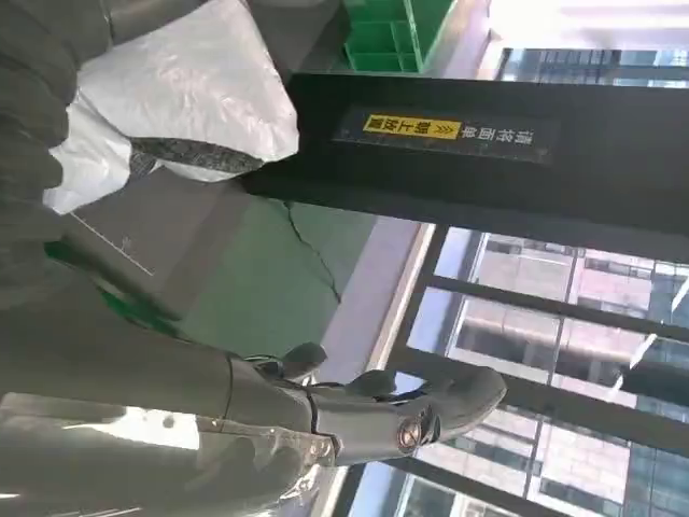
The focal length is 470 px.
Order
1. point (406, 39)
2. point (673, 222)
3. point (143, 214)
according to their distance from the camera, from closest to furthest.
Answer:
point (673, 222), point (143, 214), point (406, 39)

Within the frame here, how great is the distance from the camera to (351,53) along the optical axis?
2.185ft

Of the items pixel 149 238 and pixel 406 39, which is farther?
pixel 406 39

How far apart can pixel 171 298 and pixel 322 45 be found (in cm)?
35.3

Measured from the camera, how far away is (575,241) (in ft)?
1.16

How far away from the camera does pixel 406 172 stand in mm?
409

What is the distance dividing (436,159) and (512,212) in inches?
3.35

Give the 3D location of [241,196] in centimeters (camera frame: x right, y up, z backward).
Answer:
(-11.2, 6.8, -52.1)

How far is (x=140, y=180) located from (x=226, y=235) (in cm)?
12.7

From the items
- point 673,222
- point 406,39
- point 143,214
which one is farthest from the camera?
point 406,39

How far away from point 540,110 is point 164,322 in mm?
404

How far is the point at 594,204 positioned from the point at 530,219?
0.157 ft

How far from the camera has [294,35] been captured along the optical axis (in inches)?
20.72

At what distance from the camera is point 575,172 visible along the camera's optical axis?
354 mm

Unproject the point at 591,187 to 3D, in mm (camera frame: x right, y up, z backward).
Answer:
(190, 54, -344)

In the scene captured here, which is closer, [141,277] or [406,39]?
[141,277]

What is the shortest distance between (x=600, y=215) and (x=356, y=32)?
1.464ft

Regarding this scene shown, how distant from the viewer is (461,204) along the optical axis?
37.7 centimetres

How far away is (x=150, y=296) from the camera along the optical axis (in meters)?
0.44

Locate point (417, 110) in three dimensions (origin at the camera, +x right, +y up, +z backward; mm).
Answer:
(70, 141, -440)

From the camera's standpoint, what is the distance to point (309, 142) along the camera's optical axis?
46.8 cm

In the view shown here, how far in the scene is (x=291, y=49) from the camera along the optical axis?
0.53m

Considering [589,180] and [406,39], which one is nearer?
[589,180]
